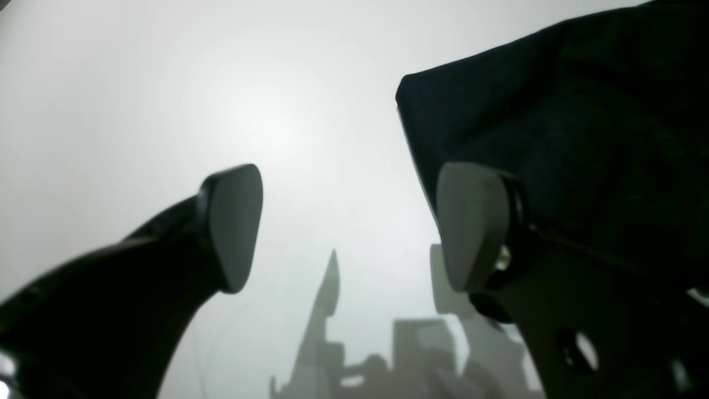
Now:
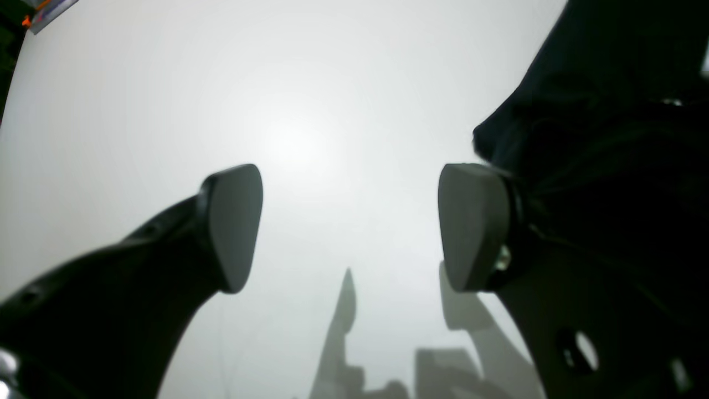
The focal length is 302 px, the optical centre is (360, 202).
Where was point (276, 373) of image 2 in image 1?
[257, 358]
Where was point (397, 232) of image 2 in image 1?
[382, 216]
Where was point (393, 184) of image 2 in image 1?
[378, 165]
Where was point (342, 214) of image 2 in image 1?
[325, 196]
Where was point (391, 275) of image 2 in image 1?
[375, 259]
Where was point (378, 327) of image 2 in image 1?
[361, 312]
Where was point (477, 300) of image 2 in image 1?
hidden
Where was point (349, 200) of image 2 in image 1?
[333, 181]
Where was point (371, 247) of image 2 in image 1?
[354, 231]
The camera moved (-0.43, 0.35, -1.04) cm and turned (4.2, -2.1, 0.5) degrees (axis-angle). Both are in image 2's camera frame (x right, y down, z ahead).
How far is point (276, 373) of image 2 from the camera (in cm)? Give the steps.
In image 1: (257, 358)
Lens distortion: small
Without the rotation = (257, 358) rotated by (-4.2, 2.1, -0.5) degrees = (267, 386)
Disparity in y = 386 - 373 = 13 px
Pixels from centre = 386 - 202 = 184 px
Depth = (focal length * move down - pixels from centre * move ahead) / disparity = (302 * 0.35 - 184 * (-1.04)) / 13 = (105.7 - (-191.36)) / 13 = 297.06 / 13 = 22.9 cm
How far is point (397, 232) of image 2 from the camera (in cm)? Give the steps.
In image 1: (382, 216)
Lens distortion: small
Without the rotation = (382, 216) rotated by (-4.2, 2.1, -0.5) degrees = (394, 238)
Disparity in y = 238 - 232 = 6 px, too small to triangulate
Depth ~ 24.0 cm
